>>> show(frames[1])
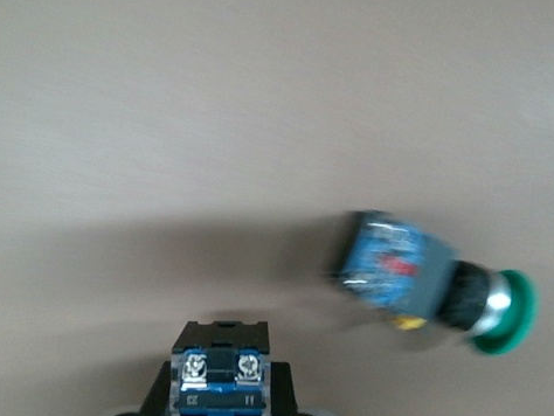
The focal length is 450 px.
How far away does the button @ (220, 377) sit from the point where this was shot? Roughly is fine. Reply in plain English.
The button @ (220, 377) is at a depth of 12 centimetres.

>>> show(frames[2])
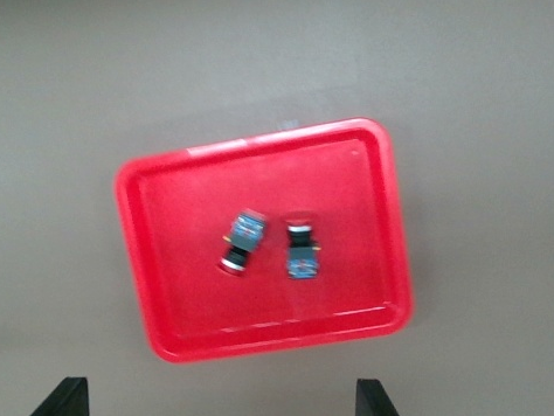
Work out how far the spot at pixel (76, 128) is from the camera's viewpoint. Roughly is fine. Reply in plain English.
The camera is separated from the spot at pixel (76, 128) by 56 centimetres.

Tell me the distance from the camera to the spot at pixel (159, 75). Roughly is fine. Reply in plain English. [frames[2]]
From the lens, the spot at pixel (159, 75) is about 55 centimetres away.

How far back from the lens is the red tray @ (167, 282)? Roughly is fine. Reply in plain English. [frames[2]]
The red tray @ (167, 282) lies at roughly 58 centimetres from the camera.

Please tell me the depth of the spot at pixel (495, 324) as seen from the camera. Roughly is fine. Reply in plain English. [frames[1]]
The spot at pixel (495, 324) sits 18 centimetres from the camera.

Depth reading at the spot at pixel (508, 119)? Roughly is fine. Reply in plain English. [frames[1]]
Measured from the camera, the spot at pixel (508, 119) is 21 centimetres away.

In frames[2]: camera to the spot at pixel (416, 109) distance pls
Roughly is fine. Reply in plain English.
The spot at pixel (416, 109) is at a depth of 55 centimetres.

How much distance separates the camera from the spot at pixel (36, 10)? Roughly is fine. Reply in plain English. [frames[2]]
The distance between the lens and the spot at pixel (36, 10) is 54 centimetres.

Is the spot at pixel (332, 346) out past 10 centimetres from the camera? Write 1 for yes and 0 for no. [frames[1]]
1

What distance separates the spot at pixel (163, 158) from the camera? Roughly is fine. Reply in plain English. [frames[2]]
Measured from the camera, the spot at pixel (163, 158) is 53 centimetres away.

